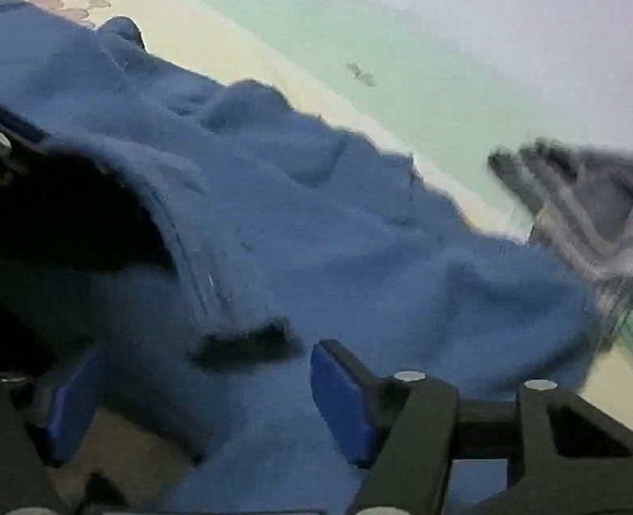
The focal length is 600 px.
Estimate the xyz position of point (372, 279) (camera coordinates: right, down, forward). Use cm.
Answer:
(2.4, 1.0, 25.7)

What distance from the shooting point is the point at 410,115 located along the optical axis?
0.431 meters

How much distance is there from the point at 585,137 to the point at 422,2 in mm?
215

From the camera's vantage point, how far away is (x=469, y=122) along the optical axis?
1.512 feet

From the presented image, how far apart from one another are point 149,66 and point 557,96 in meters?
0.397

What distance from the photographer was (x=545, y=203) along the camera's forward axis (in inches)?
15.71

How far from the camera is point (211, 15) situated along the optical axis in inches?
17.18

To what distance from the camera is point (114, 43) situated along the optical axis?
312 mm

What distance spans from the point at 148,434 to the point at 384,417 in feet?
0.290

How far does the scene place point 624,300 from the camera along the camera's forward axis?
0.329 m

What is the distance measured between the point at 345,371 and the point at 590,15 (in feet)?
1.676

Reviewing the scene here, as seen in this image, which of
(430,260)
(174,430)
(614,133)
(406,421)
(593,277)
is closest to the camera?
(406,421)

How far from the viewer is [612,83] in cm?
50.0

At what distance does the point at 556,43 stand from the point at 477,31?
83 mm

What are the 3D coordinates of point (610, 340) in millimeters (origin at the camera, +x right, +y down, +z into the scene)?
(172, 50, 316)

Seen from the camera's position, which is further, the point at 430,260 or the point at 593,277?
the point at 593,277

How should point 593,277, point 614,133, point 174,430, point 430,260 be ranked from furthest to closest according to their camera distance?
point 614,133 → point 593,277 → point 430,260 → point 174,430

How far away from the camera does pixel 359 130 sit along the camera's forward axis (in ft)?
1.272

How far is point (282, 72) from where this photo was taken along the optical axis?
0.406 metres

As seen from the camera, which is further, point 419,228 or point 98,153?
point 419,228

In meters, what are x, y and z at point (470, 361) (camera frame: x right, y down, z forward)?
(0.061, 0.041, 0.226)

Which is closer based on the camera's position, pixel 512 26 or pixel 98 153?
pixel 98 153

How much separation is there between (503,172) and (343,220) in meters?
0.189
